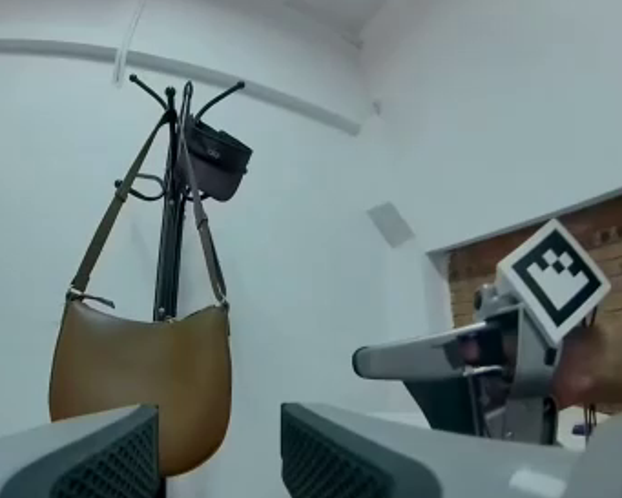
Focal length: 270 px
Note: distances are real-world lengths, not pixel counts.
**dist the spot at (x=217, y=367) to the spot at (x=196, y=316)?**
Approx. 8.2 centimeters.

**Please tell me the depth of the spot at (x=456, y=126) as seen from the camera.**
Approx. 135.8 centimeters.

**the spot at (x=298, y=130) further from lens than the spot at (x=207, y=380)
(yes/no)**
Yes.

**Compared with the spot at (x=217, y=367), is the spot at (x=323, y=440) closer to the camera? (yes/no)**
Yes.

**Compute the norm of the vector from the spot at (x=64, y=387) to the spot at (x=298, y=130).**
Approx. 136.4 centimeters.

